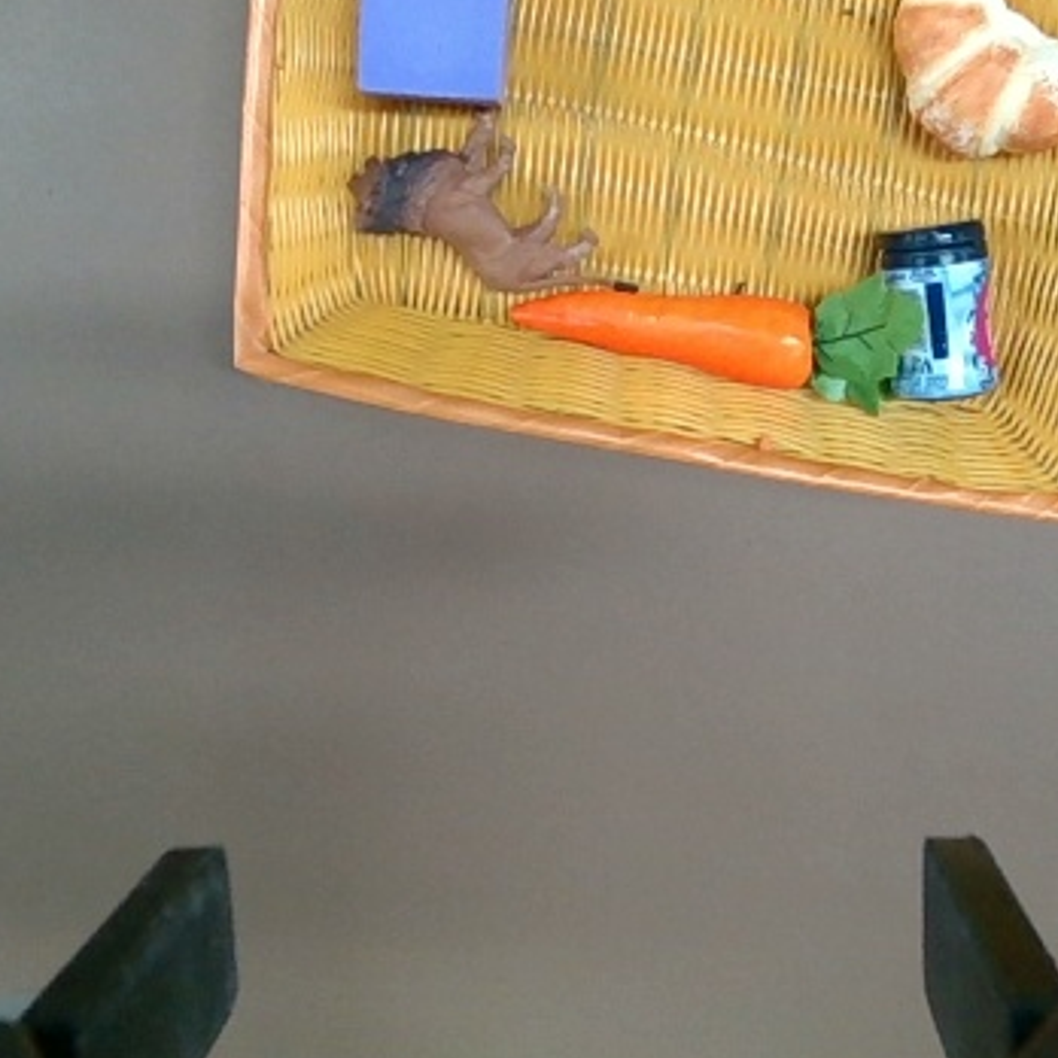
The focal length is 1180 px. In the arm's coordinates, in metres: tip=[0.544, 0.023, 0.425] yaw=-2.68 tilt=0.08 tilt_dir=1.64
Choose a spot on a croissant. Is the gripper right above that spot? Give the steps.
Croissant: pixel (995, 89)
Spot straight below the gripper: (653, 403)
Gap right in the picture ≈ 0.150 m
Gap up in the picture ≈ 0.137 m
Picture right, in the arm's axes = (cos(yaw), sin(yaw)) = (cos(-2.68), sin(-2.68)) = (-0.895, -0.445)
Picture up, in the arm's axes = (-sin(yaw), cos(yaw)) = (0.445, -0.895)
Move = gap right × picture right + gap up × picture up = 0.150 × (-0.895, -0.445) + 0.137 × (0.445, -0.895) = (-0.073, -0.189) m
Goal = tip + move = (0.544, 0.023) + (-0.073, -0.189) = (0.471, -0.166) m
Distance to move = √((-0.073)² + (-0.189)²) = 0.203 m
Lined up (within 0.02 m)? 0.203 ≥ 0.02, so no
